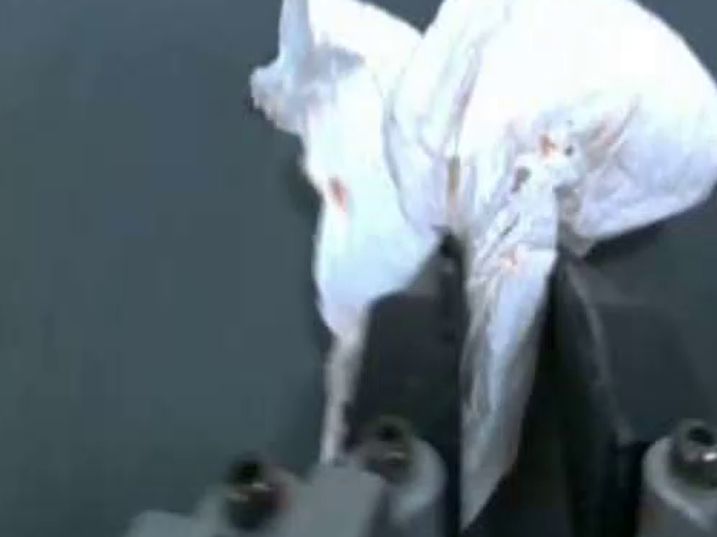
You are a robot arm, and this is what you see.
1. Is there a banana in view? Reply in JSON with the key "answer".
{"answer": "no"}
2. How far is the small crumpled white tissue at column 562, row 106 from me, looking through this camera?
0.114 m
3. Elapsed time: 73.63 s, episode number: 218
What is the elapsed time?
73.63 s
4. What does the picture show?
A gripper's dark jaws are at a crumpled, stained white item, like a tissue or thin bag, on a plain dark grey surface.
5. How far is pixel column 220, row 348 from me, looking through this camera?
0.129 m
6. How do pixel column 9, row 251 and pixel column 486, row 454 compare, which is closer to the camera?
pixel column 486, row 454
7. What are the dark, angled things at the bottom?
They are the jaws of a gripper.
